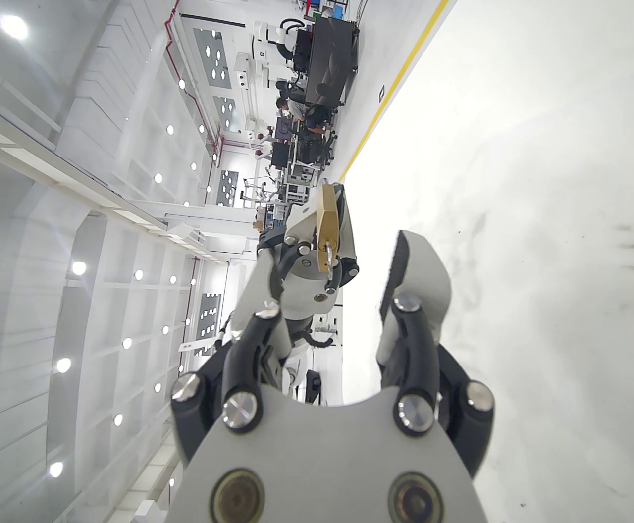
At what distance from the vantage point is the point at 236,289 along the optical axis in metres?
6.757

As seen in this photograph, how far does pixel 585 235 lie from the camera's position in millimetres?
146

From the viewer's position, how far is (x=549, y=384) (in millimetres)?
157

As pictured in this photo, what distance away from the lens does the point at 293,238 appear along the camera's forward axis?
0.200 m

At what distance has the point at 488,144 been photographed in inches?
8.99

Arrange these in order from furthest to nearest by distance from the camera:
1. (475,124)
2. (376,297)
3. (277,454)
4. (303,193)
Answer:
(303,193) → (376,297) → (475,124) → (277,454)

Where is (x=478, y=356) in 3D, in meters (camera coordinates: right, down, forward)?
(0.152, 0.104, 0.226)

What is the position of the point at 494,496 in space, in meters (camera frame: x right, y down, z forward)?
(0.146, 0.211, 0.180)

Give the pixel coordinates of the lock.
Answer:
[328, 218]

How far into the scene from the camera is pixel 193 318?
21.502 ft

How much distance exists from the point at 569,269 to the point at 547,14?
0.210 m

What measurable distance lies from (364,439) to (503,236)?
0.716 ft

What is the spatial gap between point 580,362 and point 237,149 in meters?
8.139

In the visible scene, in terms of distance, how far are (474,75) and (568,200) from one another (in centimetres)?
18.4

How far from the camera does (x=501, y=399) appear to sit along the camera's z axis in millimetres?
194

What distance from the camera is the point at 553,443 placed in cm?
14.6

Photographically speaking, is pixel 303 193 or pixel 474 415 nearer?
pixel 474 415

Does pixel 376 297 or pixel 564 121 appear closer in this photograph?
pixel 564 121
